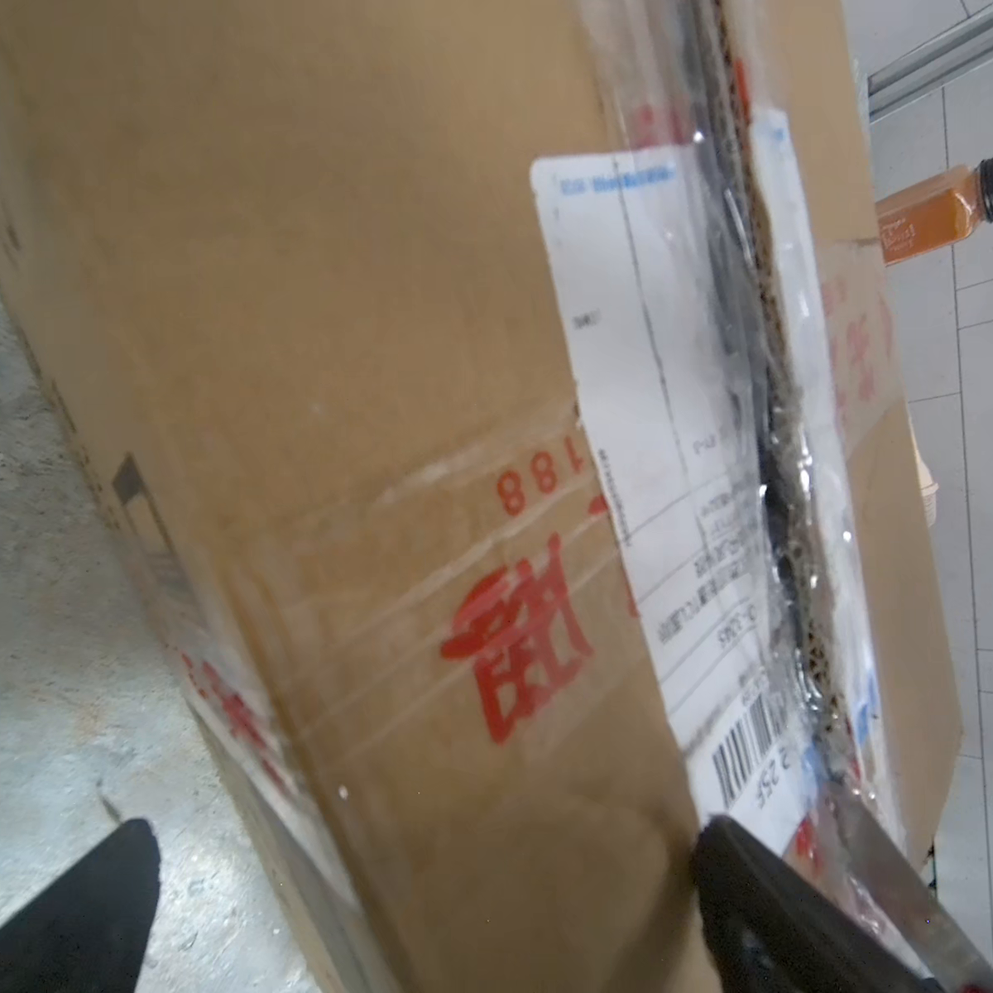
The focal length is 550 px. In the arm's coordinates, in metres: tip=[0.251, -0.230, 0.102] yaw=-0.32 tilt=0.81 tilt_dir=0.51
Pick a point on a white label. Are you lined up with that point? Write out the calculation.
White label: at (629, 388)
Spot straight below the gripper: (418, 851)
Error right in the picture: about 0.023 m
Error up in the picture: about 0.071 m
Picture right, in the arm's axes = (cos(yaw), sin(yaw)) = (cos(-0.32), sin(-0.32)) = (0.949, -0.315)
Picture up, in the arm's axes = (-sin(yaw), cos(yaw)) = (0.315, 0.949)
Move = error right * picture right + error up * picture up = 0.023 * (0.949, -0.315) + 0.071 * (0.315, 0.949) = (0.044, 0.060) m
Target = tip + move = (0.251, -0.230) + (0.044, 0.060) = (0.295, -0.170) m
Length of the move = sqrt(0.044^2 + 0.060^2) = 0.074 m
Lined up (within 0.02 m)? 0.074 >= 0.02, so no
